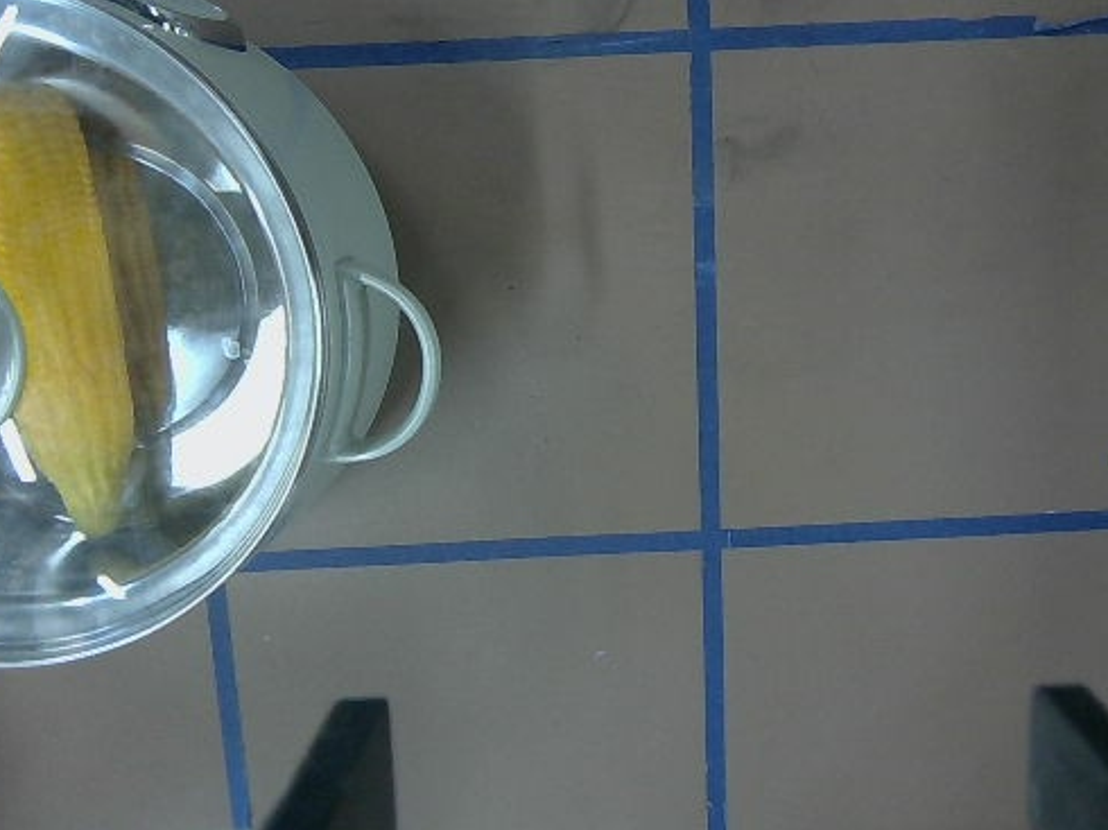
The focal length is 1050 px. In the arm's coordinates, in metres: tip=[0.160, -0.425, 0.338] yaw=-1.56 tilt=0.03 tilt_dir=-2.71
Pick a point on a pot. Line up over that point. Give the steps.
Pot: at (329, 236)
Where the gripper would land: (644, 365)
Gap right in the image ≈ -0.116 m
Gap up in the image ≈ 0.066 m
Image right, in the arm's axes = (cos(yaw), sin(yaw)) = (cos(-1.56), sin(-1.56)) = (0.011, -1.000)
Image up, in the arm's axes = (-sin(yaw), cos(yaw)) = (1.000, 0.011)
Move = gap right × image right + gap up × image up = -0.116 × (0.011, -1.000) + 0.066 × (1.000, 0.011) = (0.065, 0.117) m
Target = tip + move = (0.160, -0.425) + (0.065, 0.117) = (0.225, -0.308) m
Distance to move = √(0.065² + 0.117²) = 0.134 m
Lined up before the move (within 0.02 m)? 0.134 ≥ 0.02, so no
